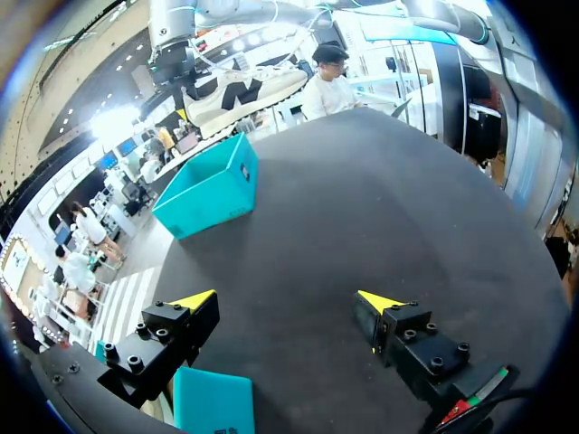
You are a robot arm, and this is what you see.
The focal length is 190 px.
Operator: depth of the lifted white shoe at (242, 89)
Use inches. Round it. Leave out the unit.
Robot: 13
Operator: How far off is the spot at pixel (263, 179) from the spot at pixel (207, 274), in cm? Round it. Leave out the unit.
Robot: 36
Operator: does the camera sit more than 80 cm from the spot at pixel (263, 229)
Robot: No.
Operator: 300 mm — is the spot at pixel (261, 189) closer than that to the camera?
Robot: No.
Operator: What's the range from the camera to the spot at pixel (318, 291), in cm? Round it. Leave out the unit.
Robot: 29
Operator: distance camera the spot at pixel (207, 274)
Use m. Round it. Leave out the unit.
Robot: 0.41
